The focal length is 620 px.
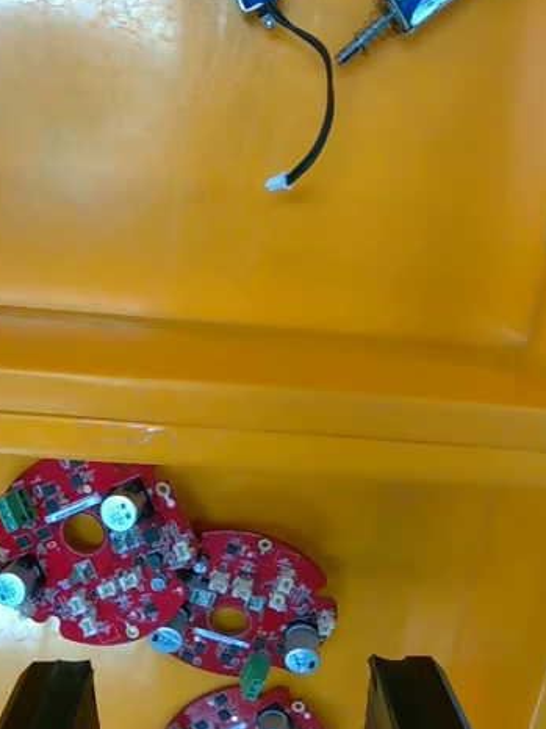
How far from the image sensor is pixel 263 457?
204mm

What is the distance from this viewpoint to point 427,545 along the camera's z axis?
290mm

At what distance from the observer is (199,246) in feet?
0.806

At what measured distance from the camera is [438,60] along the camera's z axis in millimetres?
235

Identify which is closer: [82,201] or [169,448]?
[169,448]

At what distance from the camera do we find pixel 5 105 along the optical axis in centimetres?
22.5

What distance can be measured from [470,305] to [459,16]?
108 mm

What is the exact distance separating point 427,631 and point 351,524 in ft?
0.247

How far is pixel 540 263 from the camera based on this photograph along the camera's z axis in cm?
26.0

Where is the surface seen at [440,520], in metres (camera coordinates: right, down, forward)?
(0.077, 0.072, 0.286)

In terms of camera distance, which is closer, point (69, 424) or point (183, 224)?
point (69, 424)

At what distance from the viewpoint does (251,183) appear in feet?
0.792

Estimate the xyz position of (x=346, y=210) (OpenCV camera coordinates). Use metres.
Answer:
(0.029, -0.061, 0.247)

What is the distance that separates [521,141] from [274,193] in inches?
3.84

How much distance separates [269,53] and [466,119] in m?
0.079

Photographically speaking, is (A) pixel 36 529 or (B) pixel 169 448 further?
(A) pixel 36 529

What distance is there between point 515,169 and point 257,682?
0.254m

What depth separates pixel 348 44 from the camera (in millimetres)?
230

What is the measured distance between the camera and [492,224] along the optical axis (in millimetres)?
254

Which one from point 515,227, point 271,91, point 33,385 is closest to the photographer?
point 33,385

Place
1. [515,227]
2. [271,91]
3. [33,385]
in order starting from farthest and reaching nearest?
[515,227] > [271,91] > [33,385]

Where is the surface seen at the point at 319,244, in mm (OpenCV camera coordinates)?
(19, -48, 250)

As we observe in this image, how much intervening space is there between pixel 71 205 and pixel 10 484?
0.410ft
